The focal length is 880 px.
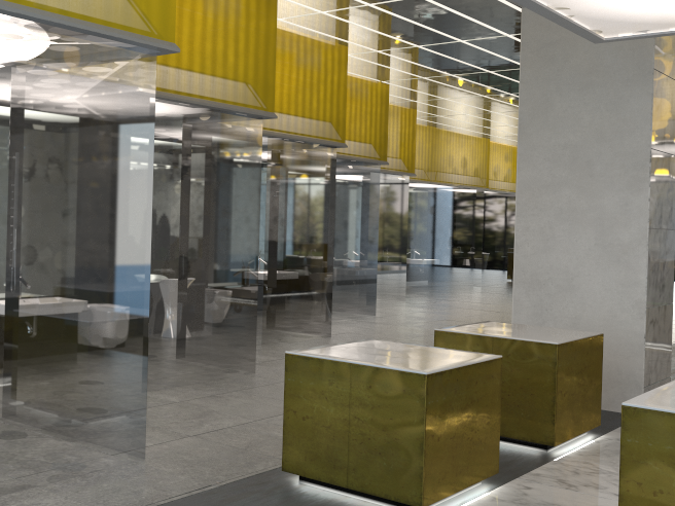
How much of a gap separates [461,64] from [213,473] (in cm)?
1452

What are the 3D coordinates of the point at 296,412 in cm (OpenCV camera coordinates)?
(-37, 139, 785)

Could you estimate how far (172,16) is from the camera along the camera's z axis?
26.5 ft

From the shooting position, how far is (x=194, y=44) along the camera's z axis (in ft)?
38.5

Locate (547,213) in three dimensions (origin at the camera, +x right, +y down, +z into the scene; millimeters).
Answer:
(2711, -551, 13054)

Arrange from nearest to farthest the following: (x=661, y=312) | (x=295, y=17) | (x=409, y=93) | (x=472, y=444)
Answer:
(x=472, y=444) → (x=661, y=312) → (x=295, y=17) → (x=409, y=93)

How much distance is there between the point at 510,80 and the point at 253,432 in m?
15.4

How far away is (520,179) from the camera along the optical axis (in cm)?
1323

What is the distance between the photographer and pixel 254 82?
1296 centimetres

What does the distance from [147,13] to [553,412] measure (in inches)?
226

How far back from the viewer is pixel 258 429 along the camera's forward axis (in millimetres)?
9858

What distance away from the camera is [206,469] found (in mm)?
8081

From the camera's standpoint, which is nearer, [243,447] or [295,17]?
[243,447]

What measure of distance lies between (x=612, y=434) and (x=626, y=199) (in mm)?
3112

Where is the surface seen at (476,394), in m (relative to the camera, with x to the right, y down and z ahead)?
(1.12, 1.20, 8.13)

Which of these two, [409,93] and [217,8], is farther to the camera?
[409,93]

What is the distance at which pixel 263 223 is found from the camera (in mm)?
22849

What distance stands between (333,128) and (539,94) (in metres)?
5.66

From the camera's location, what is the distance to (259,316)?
21738 millimetres

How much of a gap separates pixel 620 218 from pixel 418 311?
519 inches

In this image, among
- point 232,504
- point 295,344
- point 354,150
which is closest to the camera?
point 232,504

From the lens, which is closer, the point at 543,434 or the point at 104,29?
the point at 104,29

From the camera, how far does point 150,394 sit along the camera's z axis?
1124 centimetres
